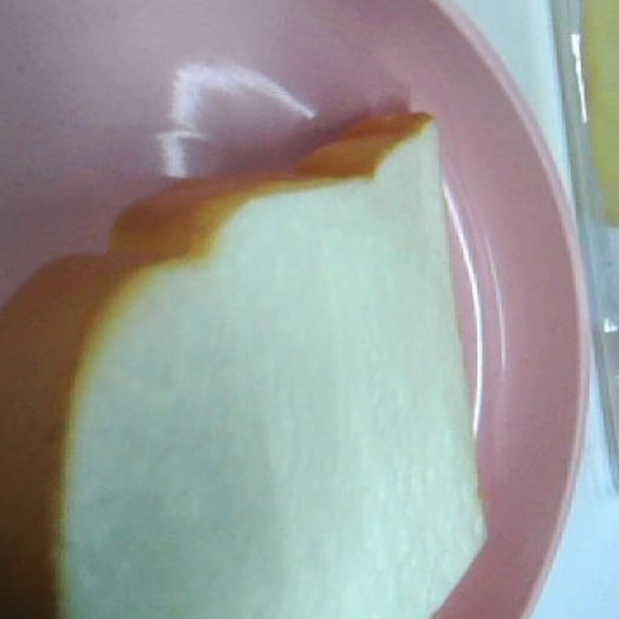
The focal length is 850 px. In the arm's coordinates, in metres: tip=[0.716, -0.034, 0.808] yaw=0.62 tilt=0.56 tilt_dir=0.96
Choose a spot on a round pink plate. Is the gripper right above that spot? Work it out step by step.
Round pink plate: pixel (220, 102)
Going straight down, the gripper lands at: (164, 409)
Gap right in the image ≈ 0.013 m
Gap up in the image ≈ 0.065 m
Image right, in the arm's axes = (cos(yaw), sin(yaw)) = (cos(0.62), sin(0.62)) = (0.814, 0.581)
Image up, in the arm's axes = (-sin(yaw), cos(yaw)) = (-0.581, 0.814)
Move = gap right × image right + gap up × image up = 0.013 × (0.814, 0.581) + 0.065 × (-0.581, 0.814) = (-0.027, 0.060) m
Target = tip + move = (0.716, -0.034) + (-0.027, 0.060) = (0.689, 0.026) m
Length of the move = √((-0.027)² + 0.060²) = 0.066 m
Lined up (within 0.02 m)? 0.066 ≥ 0.02, so no
